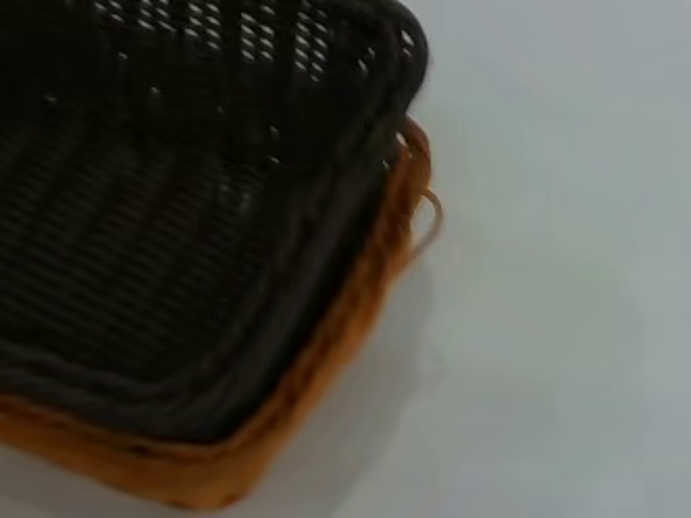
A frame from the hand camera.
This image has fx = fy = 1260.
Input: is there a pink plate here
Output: No.
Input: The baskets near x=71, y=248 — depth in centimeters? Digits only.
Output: 59.4
